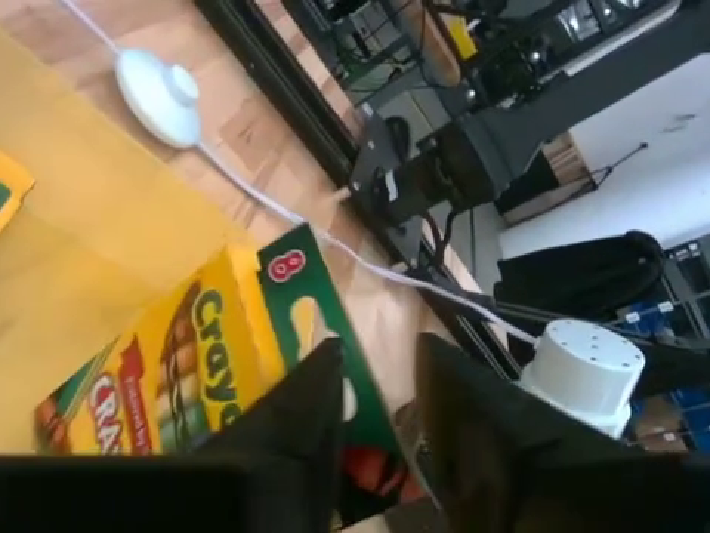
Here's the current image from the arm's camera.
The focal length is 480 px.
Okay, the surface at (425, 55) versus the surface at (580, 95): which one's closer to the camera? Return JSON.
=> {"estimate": "surface at (580, 95)"}
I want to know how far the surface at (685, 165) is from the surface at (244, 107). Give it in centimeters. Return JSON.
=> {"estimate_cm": 480.4}
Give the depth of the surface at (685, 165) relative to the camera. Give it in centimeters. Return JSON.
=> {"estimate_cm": 416.3}
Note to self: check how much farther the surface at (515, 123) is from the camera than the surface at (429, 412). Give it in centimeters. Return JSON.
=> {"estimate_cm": 36.1}
